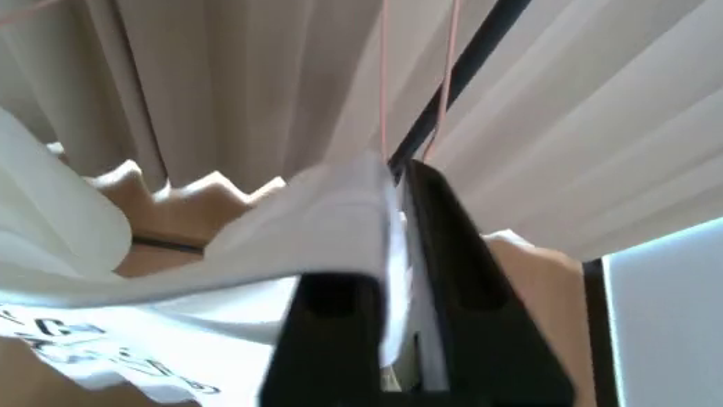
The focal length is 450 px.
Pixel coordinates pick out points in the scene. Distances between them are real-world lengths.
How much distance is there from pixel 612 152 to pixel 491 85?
1.225 feet

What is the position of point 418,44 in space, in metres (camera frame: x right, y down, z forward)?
(0.095, -0.265, 0.748)

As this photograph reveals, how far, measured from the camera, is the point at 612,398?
1395mm

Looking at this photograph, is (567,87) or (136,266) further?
(136,266)

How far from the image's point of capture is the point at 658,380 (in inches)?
49.78

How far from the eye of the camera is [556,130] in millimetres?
903

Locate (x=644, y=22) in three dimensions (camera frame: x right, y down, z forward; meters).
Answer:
(0.402, -0.257, 0.636)

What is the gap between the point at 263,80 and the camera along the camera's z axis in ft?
2.80

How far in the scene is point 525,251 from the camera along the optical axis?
63.64 inches

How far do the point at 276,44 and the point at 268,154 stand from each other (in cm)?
41.1

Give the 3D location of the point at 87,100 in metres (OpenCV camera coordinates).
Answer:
(-0.593, -0.224, 0.957)

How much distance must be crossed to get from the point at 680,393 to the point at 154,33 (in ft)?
4.90

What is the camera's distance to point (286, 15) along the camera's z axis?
0.71 metres

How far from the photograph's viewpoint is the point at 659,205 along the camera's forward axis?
1.16 m

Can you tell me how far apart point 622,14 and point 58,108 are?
1.07 m

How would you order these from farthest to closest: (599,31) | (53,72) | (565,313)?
(565,313), (53,72), (599,31)

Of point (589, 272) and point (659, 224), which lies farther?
point (589, 272)

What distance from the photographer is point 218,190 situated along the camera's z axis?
1.38 m

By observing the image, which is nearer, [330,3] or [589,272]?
[330,3]

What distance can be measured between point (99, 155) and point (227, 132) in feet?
1.28

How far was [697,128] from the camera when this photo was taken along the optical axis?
0.85 m

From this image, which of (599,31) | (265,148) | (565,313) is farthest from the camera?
(565,313)

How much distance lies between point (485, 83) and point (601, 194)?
55.8 centimetres
